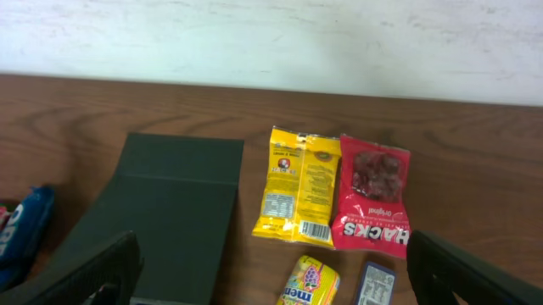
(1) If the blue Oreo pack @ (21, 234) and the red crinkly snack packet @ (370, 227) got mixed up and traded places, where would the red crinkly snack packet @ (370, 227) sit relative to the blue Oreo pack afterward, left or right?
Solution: Left
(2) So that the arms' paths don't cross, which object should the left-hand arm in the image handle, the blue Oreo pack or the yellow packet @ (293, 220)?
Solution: The blue Oreo pack
